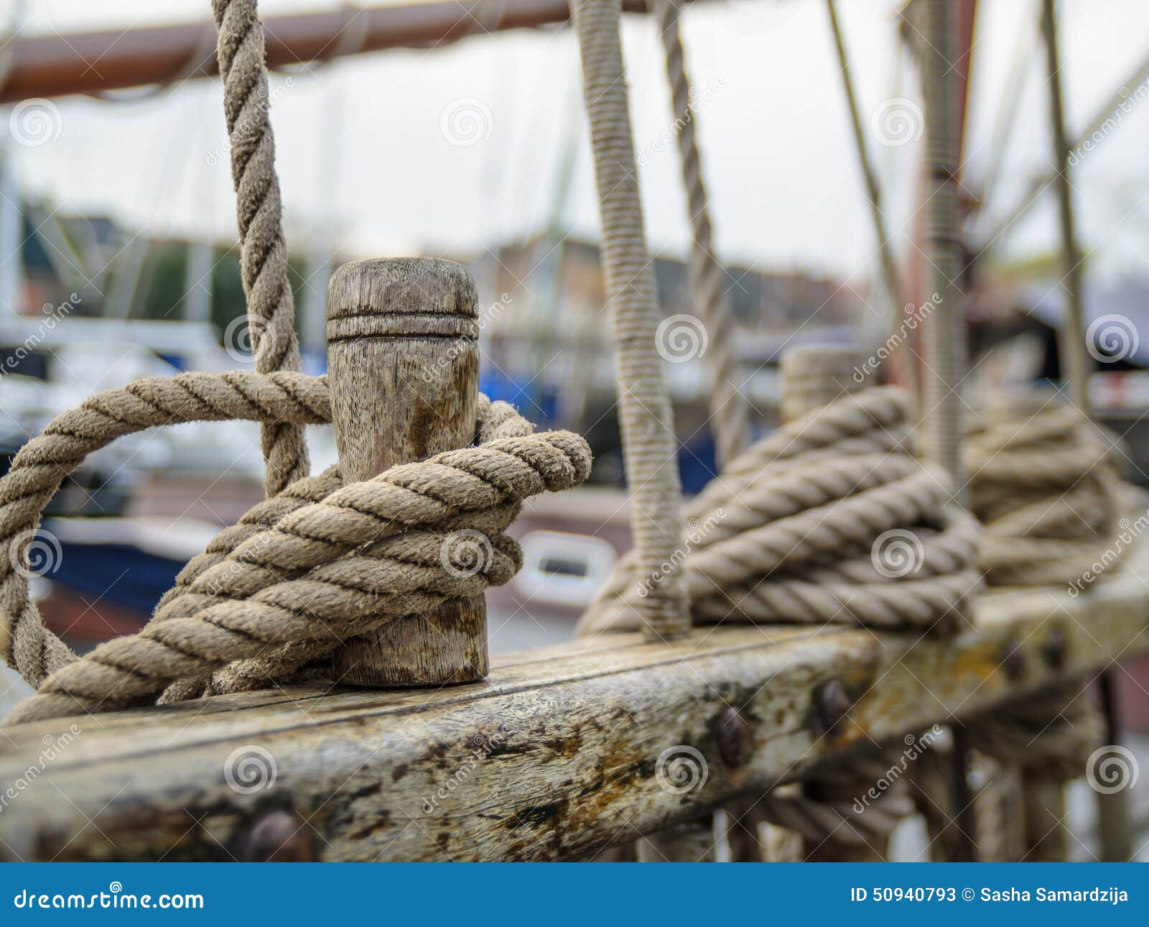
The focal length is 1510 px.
**What would the rounded post top at (x=401, y=299) measure tip to tip (metres)?**
0.064 meters

**Exceeds 0.03 meters in width: the weathered wooden bollard at (x=407, y=423)? Answer yes or no.**
yes

**How far from the thick twisted rope at (x=819, y=532) is the weathered wooden bollard at (x=407, y=423) (metres)?**
0.300 meters

**Where along the depth axis is the thick twisted rope at (x=819, y=532), counting from the camera (metres)?**
0.866 meters

